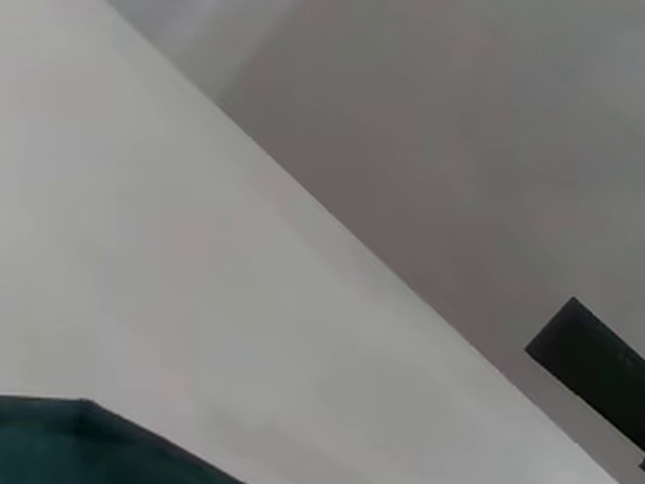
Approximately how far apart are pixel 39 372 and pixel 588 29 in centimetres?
113.0

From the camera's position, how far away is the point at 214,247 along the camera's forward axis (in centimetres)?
60.1

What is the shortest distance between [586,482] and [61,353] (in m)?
0.29

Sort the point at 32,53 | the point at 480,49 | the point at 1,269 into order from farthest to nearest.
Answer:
the point at 480,49
the point at 32,53
the point at 1,269

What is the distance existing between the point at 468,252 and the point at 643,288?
0.19 m

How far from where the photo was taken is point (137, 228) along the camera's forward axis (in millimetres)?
572

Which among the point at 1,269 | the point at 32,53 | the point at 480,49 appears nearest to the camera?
the point at 1,269

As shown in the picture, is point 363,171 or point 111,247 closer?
point 111,247

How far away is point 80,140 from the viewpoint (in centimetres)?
58.9

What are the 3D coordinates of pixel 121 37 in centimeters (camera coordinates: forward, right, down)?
(67.5, -9.3, -9.4)

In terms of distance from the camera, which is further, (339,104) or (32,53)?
(339,104)

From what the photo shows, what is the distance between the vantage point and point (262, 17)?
1.51 m

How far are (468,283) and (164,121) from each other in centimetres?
103.1

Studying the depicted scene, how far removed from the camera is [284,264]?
0.63 metres

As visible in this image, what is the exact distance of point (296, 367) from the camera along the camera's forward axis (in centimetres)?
57.8

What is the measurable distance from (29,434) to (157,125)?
0.821 ft

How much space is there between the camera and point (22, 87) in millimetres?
587

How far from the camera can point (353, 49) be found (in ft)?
5.16

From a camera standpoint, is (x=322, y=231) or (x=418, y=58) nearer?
(x=322, y=231)

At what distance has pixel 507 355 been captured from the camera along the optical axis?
1656mm

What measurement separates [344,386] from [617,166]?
1.02m

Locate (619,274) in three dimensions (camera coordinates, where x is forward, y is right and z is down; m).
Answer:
(1.606, 0.322, 0.036)

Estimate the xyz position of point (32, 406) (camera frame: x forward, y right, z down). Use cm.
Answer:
(42.5, -8.5, 4.8)
